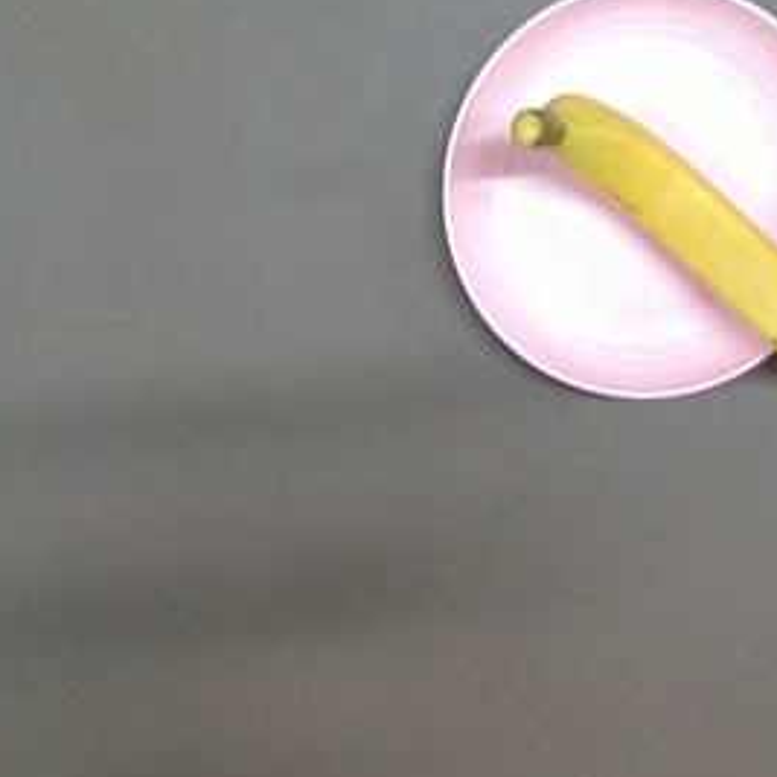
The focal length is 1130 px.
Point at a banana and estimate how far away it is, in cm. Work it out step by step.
Pixel: (688, 234)
Edge pixels: (675, 260), (725, 199)
Size in the image = √((725 − 675)² + (260 − 199)²) = 79 px
True size ≈ 3.5 cm
Depth = focal length × true size ÷ size in the image = 1130 × 3.5 ÷ 79 = 50.1 cm
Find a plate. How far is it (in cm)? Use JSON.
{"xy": [554, 272], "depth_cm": 56.2}
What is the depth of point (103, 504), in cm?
60.5
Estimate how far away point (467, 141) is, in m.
0.54
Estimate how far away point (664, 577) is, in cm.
60.3
